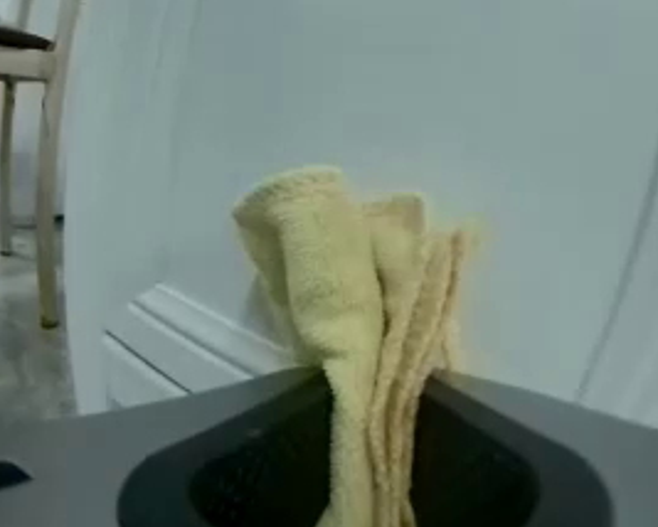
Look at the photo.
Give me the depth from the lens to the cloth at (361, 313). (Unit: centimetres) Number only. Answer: 10
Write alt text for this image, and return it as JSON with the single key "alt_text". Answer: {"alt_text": "Folded pale yellow cloth held upright in a dark gripper against a white panelled surface"}
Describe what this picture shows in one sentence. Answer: A gripper holds a bunched, pale yellow cloth in front of a white panelled surface, with part of a wooden chair visible on the left.
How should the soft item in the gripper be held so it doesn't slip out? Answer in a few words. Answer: Pinch the gathered folds firmly.
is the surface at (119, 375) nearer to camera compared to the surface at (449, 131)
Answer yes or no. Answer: No.
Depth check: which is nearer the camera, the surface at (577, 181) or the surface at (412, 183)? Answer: surface at (577, 181)
